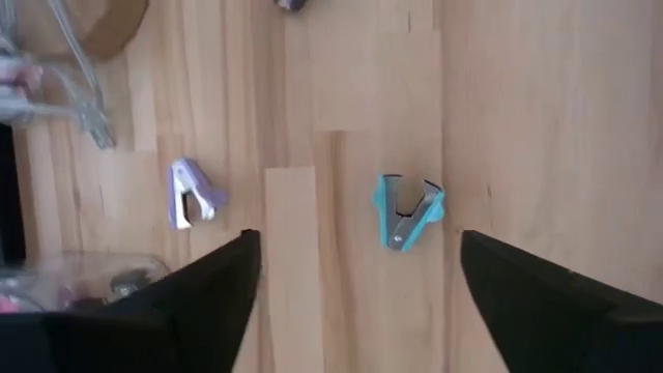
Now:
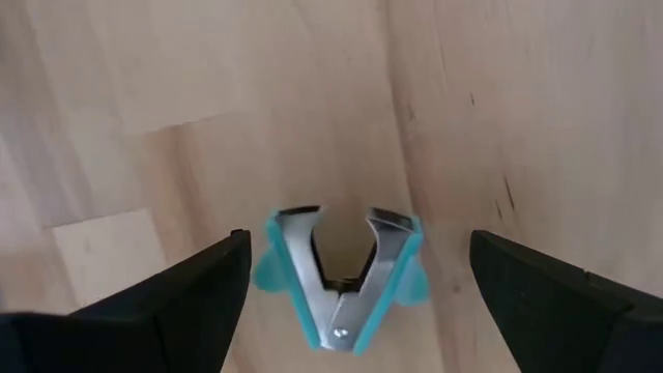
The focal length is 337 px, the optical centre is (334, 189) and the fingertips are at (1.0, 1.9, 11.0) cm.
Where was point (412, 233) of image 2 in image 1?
[441, 191]
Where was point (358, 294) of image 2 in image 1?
[410, 218]
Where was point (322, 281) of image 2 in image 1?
[396, 210]
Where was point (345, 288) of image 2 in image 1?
[405, 215]
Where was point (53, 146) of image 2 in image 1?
[278, 127]
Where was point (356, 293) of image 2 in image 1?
[409, 217]
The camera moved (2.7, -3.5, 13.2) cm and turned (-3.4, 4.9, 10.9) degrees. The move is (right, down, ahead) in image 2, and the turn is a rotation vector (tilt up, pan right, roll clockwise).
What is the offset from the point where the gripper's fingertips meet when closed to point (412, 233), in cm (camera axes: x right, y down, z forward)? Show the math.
Match in image 1: (441, 191)
Lens distortion: small
Without the rotation = (441, 191) rotated by (3.4, -4.9, -10.9) degrees = (407, 154)
Disparity in y = 154 - 233 = -79 px
Pixels from centre = 154 - 189 = -35 px
Depth = (focal length * move down - pixels from centre * move ahead) / disparity = (337 * (-3.5) - (-35) * 13.2) / (-79) = (-1179.5 - (-462)) / (-79) = -717.5 / (-79) = 9.1 cm
Right of the camera = (x - centre x) * depth / focal length = (412 - 334) * 9.1 / 337 = 2.1 cm
Down from the camera = (y - centre y) * depth / focal length = (233 - 189) * 9.1 / 337 = 1.2 cm
Offset = (right, down, depth) - fingertips = (2.1, 1.2, 9.1) - (1.0, 1.9, 11.0) = (1.1, -0.7, -1.9) cm
Would the fingertips close on that exact spot? maybe
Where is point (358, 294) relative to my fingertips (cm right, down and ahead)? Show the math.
Match in image 1: (410, 218)
Lens distortion: small
Without the rotation = (410, 218) rotated by (3.4, -4.9, -10.9) degrees = (382, 186)
Disparity in y = 186 - 294 = -108 px
Pixels from centre = 186 - 189 = -3 px
Depth = (focal length * move down - pixels from centre * move ahead) / disparity = (337 * (-3.5) - (-3) * 13.2) / (-108) = (-1179.5 - (-39.6)) / (-108) = -1139.9 / (-108) = 10.6 cm
Right of the camera = (x - centre x) * depth / focal length = (358 - 334) * 10.6 / 337 = 0.8 cm
Down from the camera = (y - centre y) * depth / focal length = (294 - 189) * 10.6 / 337 = 3.3 cm
Offset = (right, down, depth) - fingertips = (0.8, 3.3, 10.6) - (1.0, 1.9, 11.0) = (-0.2, 1.4, -0.4) cm
Would the fingertips close on that exact spot? maybe
